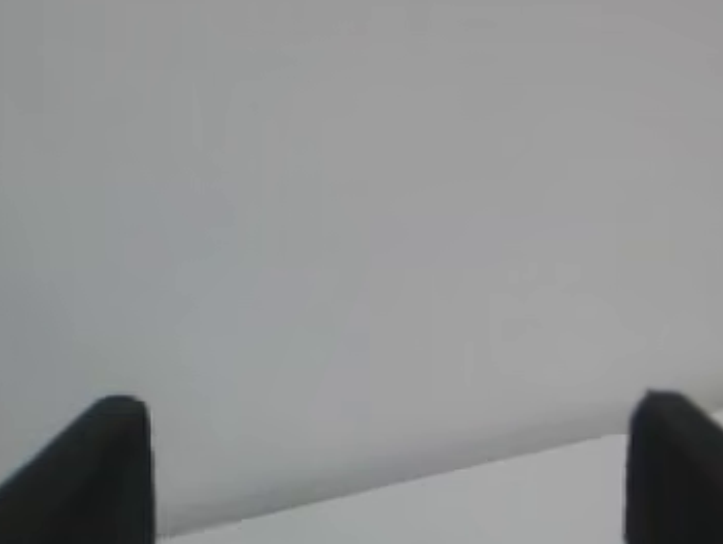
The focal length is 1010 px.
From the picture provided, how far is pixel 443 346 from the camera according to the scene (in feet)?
1.81

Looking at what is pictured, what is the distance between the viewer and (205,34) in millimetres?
429

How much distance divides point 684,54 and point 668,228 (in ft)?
0.32

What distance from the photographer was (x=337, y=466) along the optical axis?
1.976 feet

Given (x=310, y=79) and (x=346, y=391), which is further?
(x=346, y=391)

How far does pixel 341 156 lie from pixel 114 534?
38.0cm

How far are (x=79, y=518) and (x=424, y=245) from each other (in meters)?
0.42

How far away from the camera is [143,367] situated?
0.54 m

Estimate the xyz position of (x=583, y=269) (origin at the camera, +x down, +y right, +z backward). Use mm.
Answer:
(-1, 116, -529)

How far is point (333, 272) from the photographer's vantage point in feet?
1.69

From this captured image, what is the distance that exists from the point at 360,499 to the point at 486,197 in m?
0.20

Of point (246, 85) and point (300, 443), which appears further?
point (300, 443)

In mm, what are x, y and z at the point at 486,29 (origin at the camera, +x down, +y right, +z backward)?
(-106, 55, -440)

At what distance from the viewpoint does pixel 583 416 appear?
0.60 m

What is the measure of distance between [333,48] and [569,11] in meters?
0.10

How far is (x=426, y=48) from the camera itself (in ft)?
1.45

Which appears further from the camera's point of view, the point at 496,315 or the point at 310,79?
the point at 496,315

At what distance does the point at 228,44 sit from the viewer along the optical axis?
1.421 feet

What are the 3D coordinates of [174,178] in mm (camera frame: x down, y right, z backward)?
(-43, -87, -473)

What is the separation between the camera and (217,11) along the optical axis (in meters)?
0.42

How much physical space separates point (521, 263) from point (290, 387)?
144 mm
